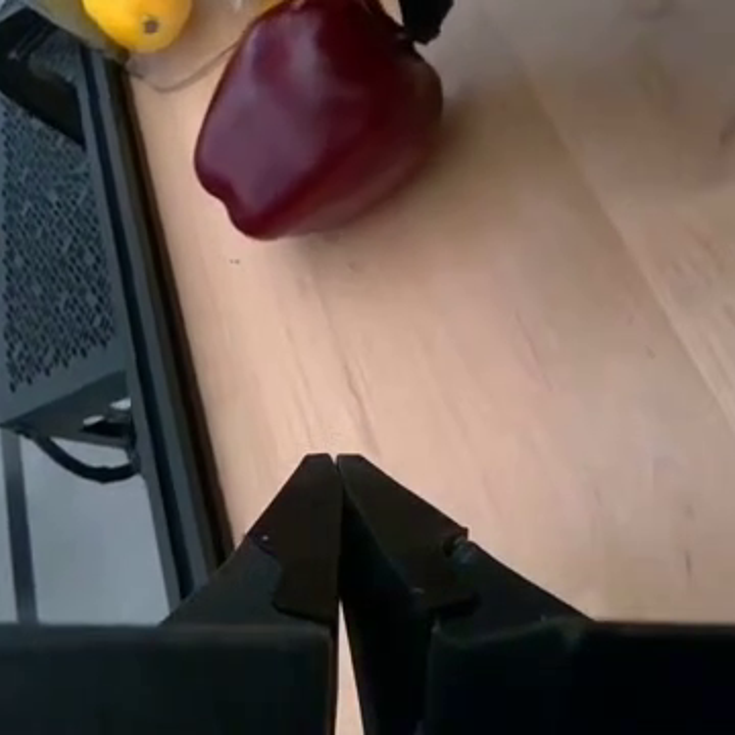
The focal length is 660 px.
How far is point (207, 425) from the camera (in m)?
0.261
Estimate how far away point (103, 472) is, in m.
1.221
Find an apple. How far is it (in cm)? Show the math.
Pixel: (319, 113)
Edges: (210, 193), (411, 42)
Apparent size = sqrt((411 - 210)^2 + (193 - 42)^2) = 251 px
Real size: about 8.0 cm
Distance from the camera = focal length * real size / apparent size = 660 * 8.0 / 251 = 21.0 cm
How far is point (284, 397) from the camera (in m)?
0.245
